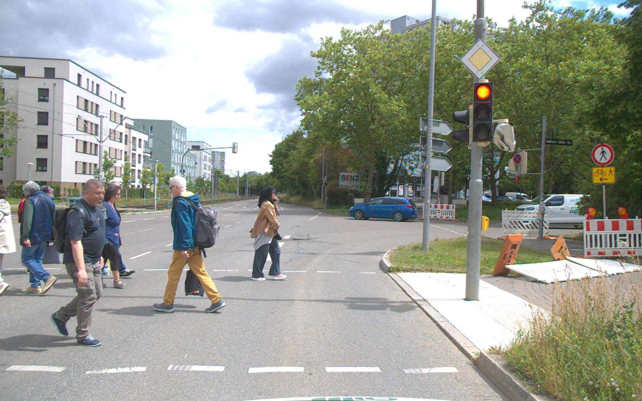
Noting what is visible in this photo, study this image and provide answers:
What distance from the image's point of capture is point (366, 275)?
10691mm

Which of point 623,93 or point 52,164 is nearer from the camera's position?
point 623,93

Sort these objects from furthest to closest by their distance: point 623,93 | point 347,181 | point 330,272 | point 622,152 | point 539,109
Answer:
point 347,181 > point 539,109 > point 622,152 > point 623,93 > point 330,272

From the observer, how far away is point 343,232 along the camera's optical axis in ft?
73.2

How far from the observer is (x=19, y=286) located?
25.0 ft

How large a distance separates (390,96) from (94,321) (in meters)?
43.6

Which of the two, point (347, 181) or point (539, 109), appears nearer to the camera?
point (539, 109)

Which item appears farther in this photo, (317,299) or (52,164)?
(52,164)

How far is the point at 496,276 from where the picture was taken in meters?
10.6

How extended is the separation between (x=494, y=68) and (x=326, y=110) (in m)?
34.7

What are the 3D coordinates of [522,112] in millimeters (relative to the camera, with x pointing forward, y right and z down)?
(35217, 12782, -5253)

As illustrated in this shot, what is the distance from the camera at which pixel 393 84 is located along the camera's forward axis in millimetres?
47796

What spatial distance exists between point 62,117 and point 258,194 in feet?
228

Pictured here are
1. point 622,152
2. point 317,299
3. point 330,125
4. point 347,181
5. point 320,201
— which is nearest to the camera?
point 317,299

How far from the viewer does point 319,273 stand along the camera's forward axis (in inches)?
423

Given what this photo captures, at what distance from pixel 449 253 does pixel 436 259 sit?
1247 millimetres

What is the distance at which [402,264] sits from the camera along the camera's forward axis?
11083mm

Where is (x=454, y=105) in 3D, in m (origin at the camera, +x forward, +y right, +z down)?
(46.45, 11.08, -7.50)

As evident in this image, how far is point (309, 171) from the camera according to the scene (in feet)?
213

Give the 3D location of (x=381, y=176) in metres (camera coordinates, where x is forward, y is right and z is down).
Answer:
(53.82, 5.49, -1.99)

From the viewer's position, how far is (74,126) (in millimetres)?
73428

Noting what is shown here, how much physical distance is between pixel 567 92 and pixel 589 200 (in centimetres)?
1331

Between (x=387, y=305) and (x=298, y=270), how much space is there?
12.4 ft
